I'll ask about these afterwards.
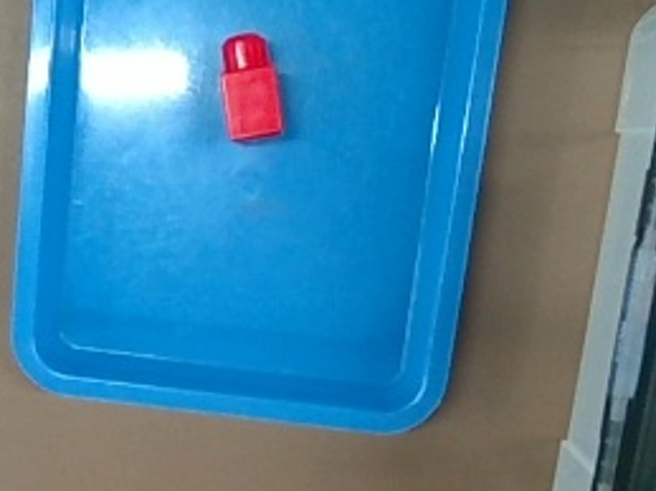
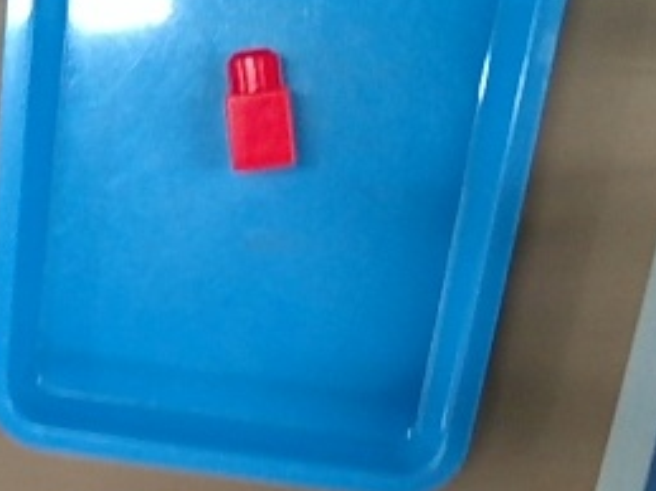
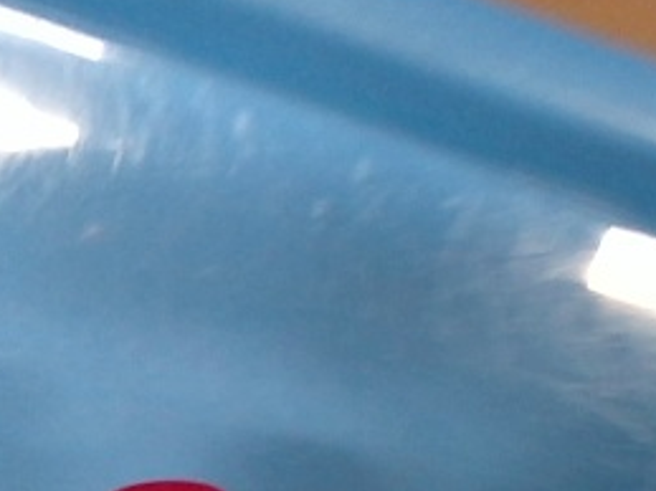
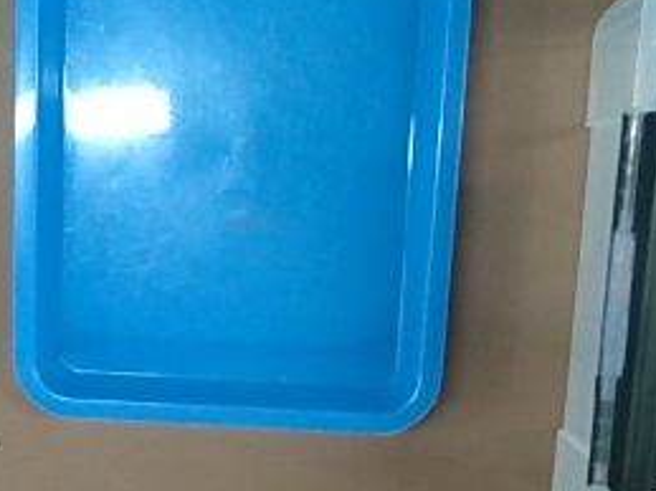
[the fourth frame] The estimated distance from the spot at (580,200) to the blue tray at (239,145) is 21.5 centimeters.
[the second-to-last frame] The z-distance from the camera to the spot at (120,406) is 20.1 centimeters.
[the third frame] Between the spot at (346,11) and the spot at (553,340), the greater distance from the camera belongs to the spot at (553,340).
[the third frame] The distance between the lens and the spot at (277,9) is 17.5 centimeters.
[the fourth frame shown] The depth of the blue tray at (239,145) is 61.9 centimeters.
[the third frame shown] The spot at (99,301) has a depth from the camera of 19.9 centimeters.
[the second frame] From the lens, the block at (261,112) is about 49.5 centimeters away.
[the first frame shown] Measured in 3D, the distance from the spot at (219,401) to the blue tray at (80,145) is 17.7 centimeters.
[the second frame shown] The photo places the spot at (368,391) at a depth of 54.9 centimeters.
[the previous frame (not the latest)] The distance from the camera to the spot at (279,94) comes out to 20.1 centimeters.
